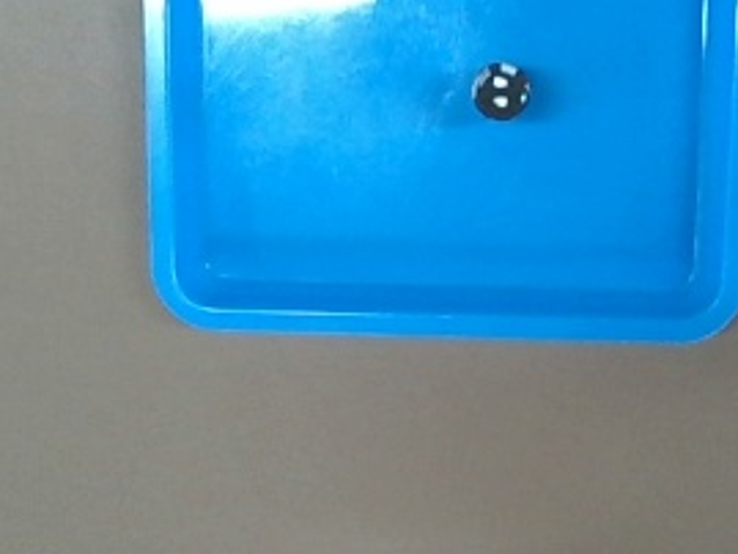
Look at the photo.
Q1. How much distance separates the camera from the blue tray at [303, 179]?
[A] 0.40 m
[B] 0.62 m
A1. B

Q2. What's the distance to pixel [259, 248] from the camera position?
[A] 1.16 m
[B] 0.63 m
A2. B

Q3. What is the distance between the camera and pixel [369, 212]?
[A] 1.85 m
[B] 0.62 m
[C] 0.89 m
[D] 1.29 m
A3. B

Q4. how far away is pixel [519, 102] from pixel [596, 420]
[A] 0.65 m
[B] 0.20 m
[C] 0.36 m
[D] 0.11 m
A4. B

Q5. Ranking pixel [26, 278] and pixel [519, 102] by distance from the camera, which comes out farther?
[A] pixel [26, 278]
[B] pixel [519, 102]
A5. A

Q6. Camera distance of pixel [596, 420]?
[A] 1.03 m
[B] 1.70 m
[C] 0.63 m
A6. C

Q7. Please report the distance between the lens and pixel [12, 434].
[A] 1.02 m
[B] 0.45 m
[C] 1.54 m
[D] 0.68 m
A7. D

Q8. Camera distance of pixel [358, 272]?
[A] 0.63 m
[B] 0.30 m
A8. A

